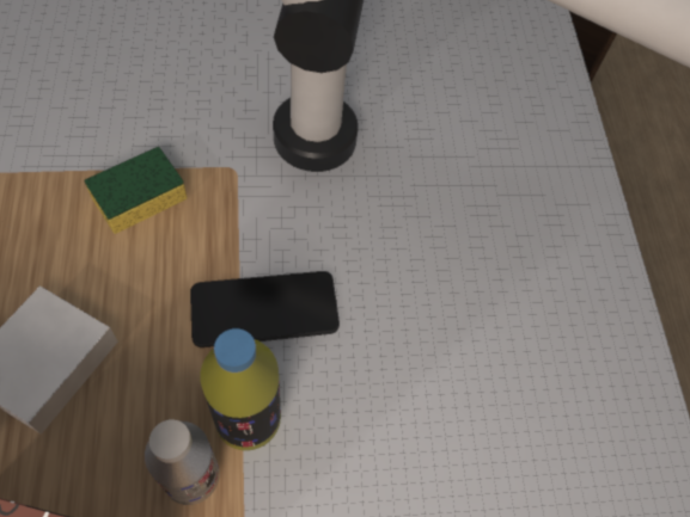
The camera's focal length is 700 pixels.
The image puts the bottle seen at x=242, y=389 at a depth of 551mm.
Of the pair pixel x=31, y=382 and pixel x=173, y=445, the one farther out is pixel x=31, y=382.
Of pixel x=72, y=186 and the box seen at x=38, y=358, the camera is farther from pixel x=72, y=186.
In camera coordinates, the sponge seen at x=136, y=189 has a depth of 768mm.
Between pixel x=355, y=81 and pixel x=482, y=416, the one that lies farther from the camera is pixel x=355, y=81.
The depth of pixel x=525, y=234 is 817mm.
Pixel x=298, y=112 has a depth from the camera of 786mm.
